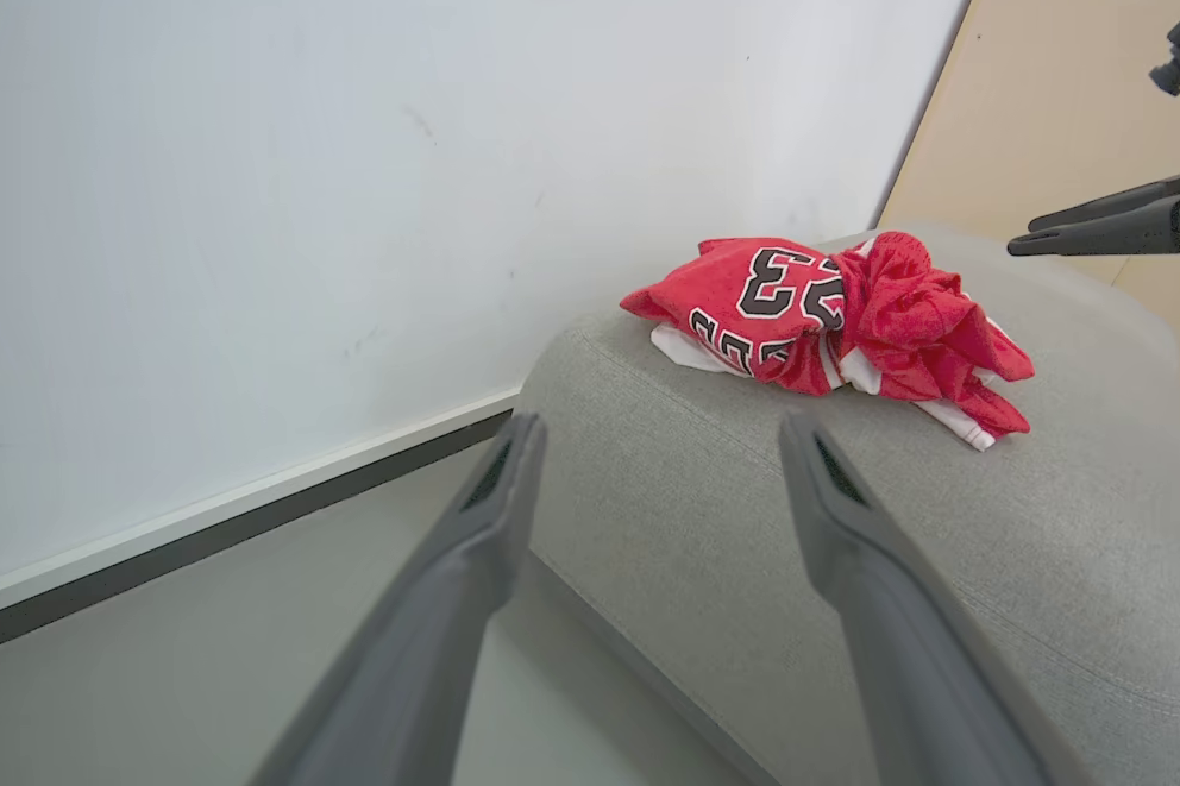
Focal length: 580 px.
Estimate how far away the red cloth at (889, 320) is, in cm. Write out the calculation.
Actual size ≈ 25.9 cm
Endpoints: (671, 272), (1021, 350)
Size in pixels = √((1021 - 671)² + (350 - 272)²) = 359 px
Depth = focal length · actual size / size in pixels = 580 · 25.9 / 359 = 41.8 cm
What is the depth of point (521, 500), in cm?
8.9
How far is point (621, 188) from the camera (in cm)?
79.8
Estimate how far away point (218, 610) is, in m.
0.54
